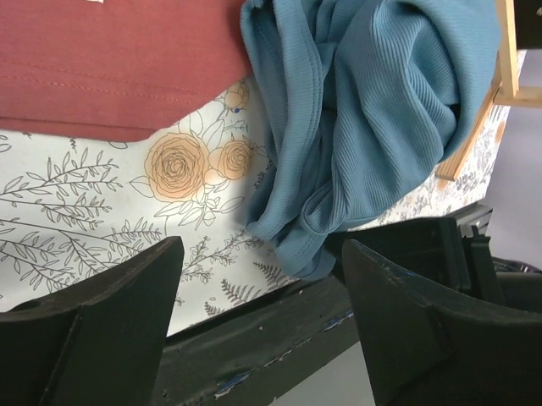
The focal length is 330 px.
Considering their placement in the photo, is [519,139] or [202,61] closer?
[202,61]

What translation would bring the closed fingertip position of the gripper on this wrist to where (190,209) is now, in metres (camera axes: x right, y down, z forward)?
(-0.044, -0.016, 0.054)

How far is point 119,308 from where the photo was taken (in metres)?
0.09

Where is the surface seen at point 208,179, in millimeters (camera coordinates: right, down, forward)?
(-34, -16, 206)

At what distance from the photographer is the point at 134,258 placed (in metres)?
0.11

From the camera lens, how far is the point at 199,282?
22.5 centimetres

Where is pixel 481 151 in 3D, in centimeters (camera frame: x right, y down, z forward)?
(35.7, -8.9, 54.0)

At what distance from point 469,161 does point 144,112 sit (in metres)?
0.52

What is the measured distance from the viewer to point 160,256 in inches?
4.72

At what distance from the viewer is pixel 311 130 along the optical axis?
0.18 meters

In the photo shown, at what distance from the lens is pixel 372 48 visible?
5.83 inches

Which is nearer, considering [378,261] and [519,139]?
[378,261]

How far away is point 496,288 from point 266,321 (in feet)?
0.58

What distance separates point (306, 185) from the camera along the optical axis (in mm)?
207

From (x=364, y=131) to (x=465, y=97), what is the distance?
0.05 meters

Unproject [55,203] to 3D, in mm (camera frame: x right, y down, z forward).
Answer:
(-98, -1, 154)

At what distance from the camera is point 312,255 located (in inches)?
9.17

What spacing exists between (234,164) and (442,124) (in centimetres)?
12.2

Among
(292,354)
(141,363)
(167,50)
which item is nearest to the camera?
(141,363)

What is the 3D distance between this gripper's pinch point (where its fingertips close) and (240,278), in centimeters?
10.8

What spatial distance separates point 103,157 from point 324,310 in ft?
0.89

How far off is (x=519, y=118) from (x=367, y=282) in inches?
26.81

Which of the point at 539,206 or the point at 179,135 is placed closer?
the point at 179,135

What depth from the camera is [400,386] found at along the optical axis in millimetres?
87

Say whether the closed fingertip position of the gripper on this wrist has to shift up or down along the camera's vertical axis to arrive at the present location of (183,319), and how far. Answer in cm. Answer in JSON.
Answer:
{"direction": "down", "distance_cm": 5.9}

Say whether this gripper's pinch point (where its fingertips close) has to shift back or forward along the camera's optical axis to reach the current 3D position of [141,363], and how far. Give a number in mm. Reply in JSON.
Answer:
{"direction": "back", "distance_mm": 48}

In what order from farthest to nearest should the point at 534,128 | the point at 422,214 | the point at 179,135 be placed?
the point at 534,128 > the point at 422,214 > the point at 179,135
